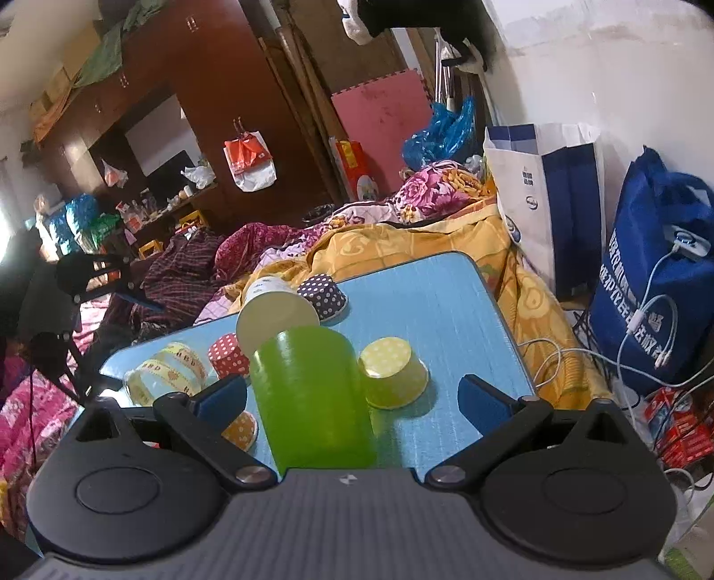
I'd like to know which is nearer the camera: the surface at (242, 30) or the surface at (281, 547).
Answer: surface at (281, 547)
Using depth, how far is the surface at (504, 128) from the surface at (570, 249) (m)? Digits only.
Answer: 0.32
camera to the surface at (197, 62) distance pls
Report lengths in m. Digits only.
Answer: 1.76
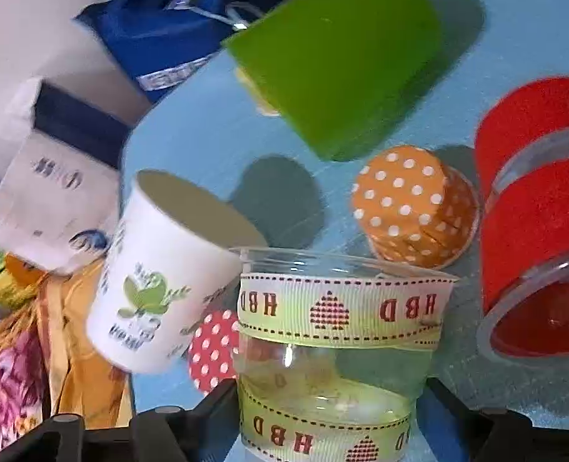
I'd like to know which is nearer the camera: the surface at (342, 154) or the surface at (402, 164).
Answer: surface at (402, 164)
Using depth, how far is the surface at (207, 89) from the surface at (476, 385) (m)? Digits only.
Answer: 0.27
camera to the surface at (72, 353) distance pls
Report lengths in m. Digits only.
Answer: 0.81
